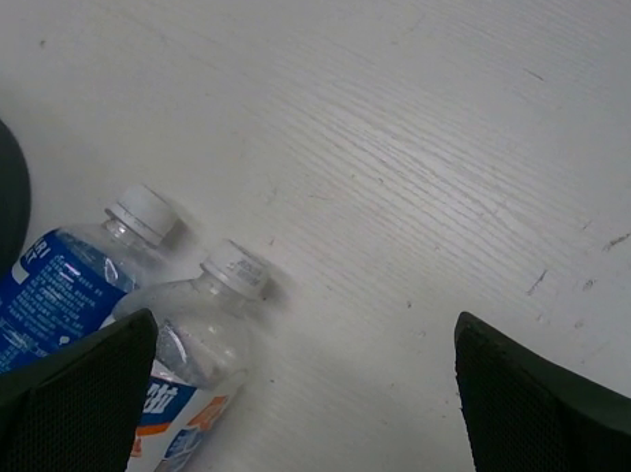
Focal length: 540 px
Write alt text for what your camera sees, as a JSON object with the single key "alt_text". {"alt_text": "Two clear plastic bottles with white caps lie side by side on a scuffed pale surface, with dark gripper fingers at the bottom of the view."}
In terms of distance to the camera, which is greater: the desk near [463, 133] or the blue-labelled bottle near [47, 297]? The desk is farther.
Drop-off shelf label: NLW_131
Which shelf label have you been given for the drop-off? NLW_131
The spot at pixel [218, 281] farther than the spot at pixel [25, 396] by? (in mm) Estimated 163 millimetres.
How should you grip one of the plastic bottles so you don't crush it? Gently, around its body
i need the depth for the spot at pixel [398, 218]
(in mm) The camera is 284 millimetres from the spot at pixel [398, 218].
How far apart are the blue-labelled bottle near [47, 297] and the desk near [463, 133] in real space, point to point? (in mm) Approximately 222 millimetres.
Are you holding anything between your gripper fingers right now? No, there is nothing held between my fingers.
